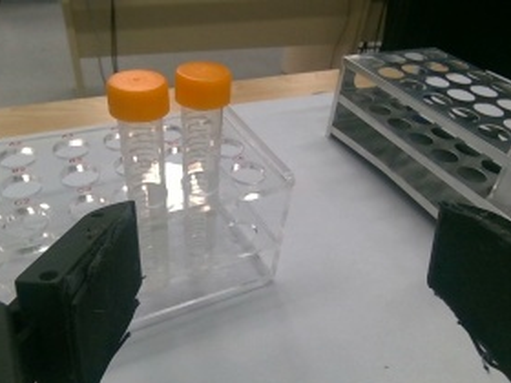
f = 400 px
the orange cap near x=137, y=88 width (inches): 0.8
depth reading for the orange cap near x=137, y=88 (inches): 5.1
